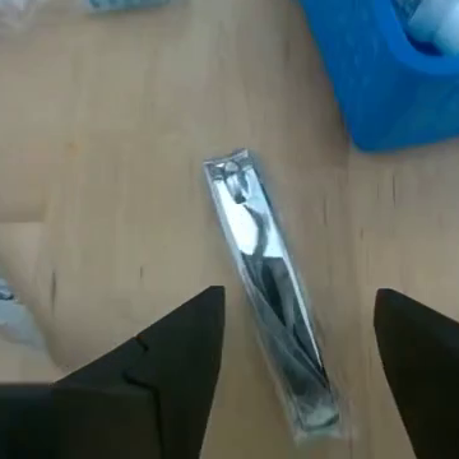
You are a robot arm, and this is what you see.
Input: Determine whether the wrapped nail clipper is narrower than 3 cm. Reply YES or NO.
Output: YES
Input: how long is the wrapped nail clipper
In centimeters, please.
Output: roughly 7.9 cm
